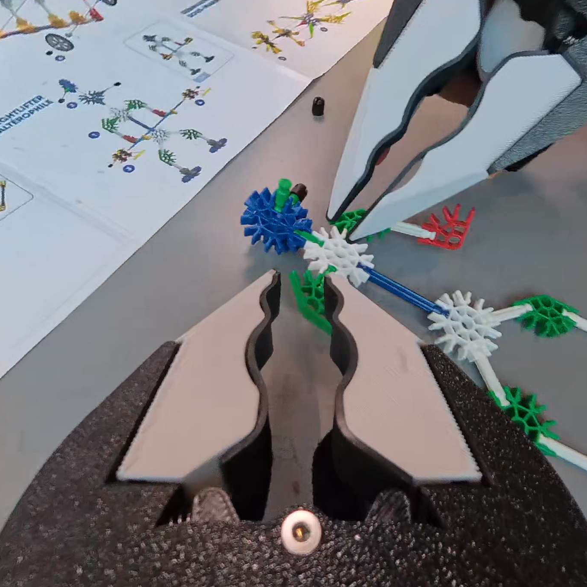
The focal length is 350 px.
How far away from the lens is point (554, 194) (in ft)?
0.79

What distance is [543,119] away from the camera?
0.13m

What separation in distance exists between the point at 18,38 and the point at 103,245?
0.612 feet

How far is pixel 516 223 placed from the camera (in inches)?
8.86

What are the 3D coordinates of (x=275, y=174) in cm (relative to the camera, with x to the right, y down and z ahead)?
(-1.1, -7.7, 23.2)

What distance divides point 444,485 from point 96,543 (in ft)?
0.19

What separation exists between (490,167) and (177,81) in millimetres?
233

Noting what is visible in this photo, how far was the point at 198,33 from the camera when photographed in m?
0.30

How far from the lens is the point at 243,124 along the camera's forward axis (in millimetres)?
252

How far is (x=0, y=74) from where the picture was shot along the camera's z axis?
9.87 inches

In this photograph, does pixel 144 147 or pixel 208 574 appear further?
pixel 144 147

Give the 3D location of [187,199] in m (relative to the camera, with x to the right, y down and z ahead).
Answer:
(-0.063, -0.056, 0.217)

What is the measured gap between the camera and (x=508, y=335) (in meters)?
0.19

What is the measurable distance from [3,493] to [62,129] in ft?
0.69

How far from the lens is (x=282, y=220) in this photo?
185 mm

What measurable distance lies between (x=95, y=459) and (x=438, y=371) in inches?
3.06

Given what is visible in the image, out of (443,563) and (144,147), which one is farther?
(144,147)

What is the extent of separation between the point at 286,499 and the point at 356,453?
94mm

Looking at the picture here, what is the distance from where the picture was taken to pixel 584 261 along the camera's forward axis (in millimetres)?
213

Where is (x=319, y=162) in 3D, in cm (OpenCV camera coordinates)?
(1.9, -8.8, 24.0)
